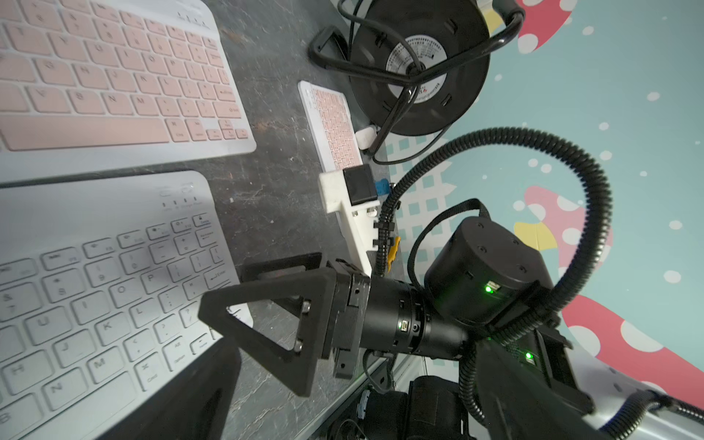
**Question:** Distance the end effector must still advance to come level with the white keypad at (101, 271) in millimetres?
**Answer:** The white keypad at (101, 271): 64 millimeters.

**Question:** How far across, left or right, is the white keypad at (101, 271) from the jaws in millimetres?
**Answer:** About 165 millimeters to the left.

